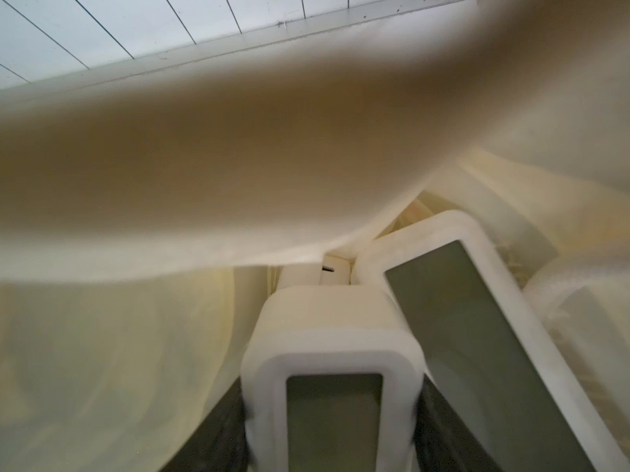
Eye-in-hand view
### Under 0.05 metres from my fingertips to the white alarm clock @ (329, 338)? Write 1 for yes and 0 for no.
1

